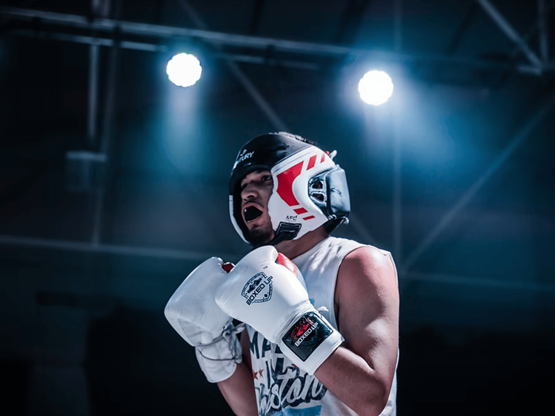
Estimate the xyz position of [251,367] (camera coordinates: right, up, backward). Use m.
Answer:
(-0.09, -0.57, -2.03)

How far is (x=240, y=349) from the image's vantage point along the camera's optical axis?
202cm

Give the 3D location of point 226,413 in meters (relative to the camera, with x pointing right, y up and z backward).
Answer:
(-0.46, -1.86, -5.16)

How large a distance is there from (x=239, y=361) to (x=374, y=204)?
14.4 ft

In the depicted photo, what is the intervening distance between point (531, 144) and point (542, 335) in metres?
2.12

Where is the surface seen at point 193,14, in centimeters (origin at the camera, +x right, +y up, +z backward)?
(-68, 157, -464)

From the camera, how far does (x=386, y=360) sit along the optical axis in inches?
60.4

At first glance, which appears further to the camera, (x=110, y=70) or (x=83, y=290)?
(x=83, y=290)

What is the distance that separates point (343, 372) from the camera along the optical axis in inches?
58.6

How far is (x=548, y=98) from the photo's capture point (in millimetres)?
4885

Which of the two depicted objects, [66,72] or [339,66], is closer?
[339,66]

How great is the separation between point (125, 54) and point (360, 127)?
2.51 m

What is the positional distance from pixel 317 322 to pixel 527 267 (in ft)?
17.0

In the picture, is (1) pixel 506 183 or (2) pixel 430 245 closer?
(2) pixel 430 245

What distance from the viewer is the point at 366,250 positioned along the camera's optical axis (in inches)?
69.8

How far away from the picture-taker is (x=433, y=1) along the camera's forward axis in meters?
5.76

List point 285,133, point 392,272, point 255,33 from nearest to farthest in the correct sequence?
point 392,272, point 285,133, point 255,33

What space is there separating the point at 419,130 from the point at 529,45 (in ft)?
4.34

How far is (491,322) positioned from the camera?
5.65 meters

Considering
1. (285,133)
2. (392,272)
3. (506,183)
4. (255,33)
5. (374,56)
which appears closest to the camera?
(392,272)

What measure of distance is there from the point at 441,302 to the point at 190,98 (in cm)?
326

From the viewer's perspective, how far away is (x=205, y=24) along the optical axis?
5.67 m

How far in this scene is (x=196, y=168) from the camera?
5954 mm
